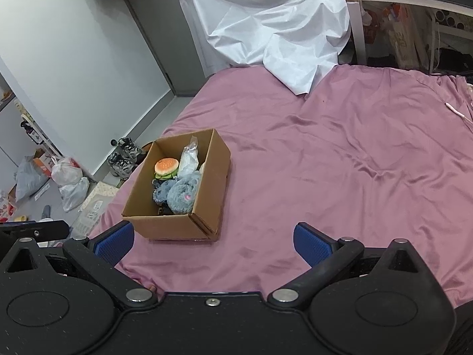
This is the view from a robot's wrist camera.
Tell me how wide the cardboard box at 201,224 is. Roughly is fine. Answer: 18 centimeters.
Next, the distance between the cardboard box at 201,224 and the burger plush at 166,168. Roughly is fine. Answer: 18 centimeters.
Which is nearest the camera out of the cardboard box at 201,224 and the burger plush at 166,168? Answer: The cardboard box.
